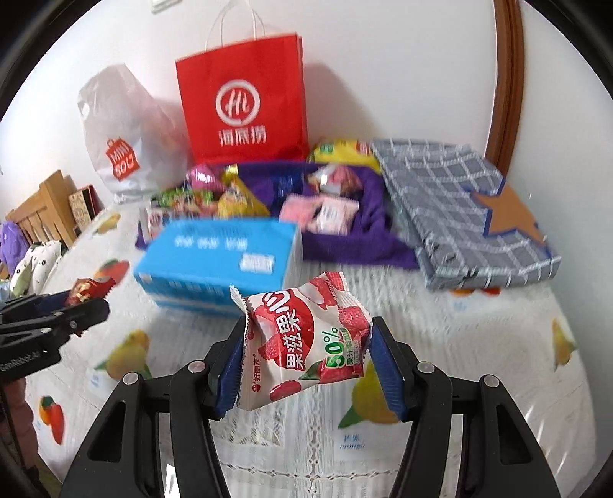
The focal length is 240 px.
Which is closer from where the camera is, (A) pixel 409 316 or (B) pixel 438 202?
(A) pixel 409 316

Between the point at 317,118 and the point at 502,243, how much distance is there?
429 mm

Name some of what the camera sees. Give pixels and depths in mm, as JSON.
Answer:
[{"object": "white packet", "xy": [307, 341], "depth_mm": 97}]

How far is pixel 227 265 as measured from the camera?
18.0 cm

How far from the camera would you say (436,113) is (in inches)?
15.90

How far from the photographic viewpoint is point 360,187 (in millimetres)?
345

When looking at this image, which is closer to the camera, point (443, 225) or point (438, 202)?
point (443, 225)

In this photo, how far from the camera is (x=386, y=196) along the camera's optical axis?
1.136 ft

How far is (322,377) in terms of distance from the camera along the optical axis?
0.304 feet

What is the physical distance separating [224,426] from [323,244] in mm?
194

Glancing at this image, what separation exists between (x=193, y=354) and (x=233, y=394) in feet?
0.445

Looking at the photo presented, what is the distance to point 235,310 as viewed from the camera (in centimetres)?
19.3

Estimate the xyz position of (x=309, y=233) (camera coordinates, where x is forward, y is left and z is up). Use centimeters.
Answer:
(23.9, 0.2, 2.8)

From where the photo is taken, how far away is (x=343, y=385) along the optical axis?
0.164 meters

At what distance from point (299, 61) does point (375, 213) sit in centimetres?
27.7

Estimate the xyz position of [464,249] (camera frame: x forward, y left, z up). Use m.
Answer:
(0.222, -0.169, 0.013)

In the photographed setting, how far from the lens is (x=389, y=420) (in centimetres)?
13.8

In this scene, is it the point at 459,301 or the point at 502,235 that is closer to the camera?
the point at 459,301
